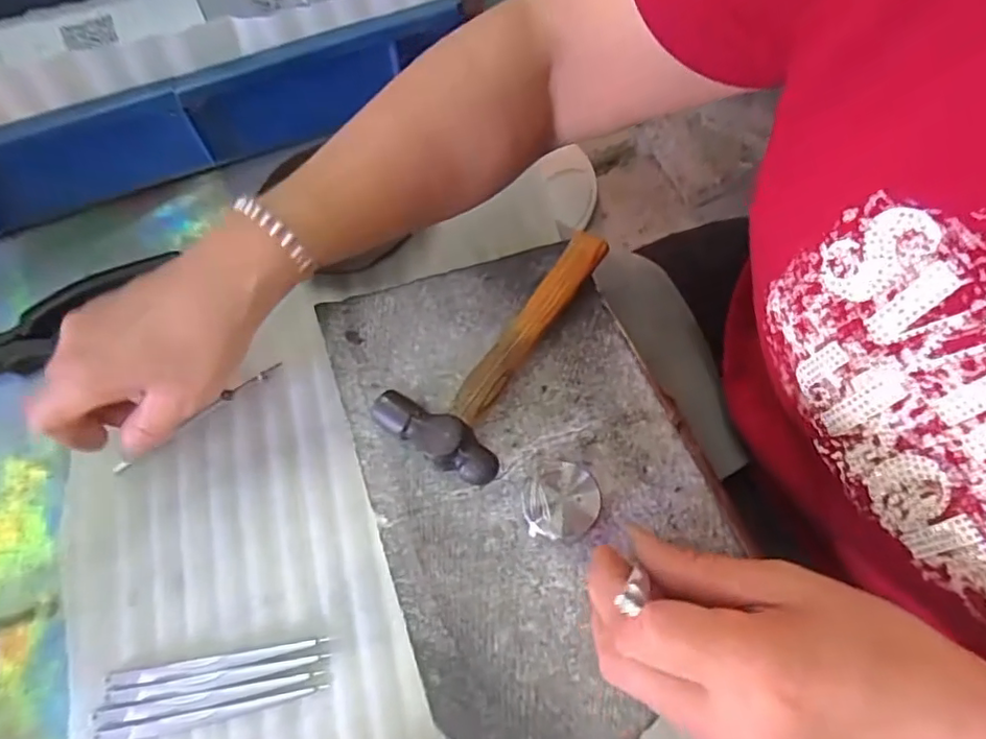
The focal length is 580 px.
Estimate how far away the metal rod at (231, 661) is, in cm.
28.9
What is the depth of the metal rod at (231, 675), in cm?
28.6
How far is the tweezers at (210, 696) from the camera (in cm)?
28.3
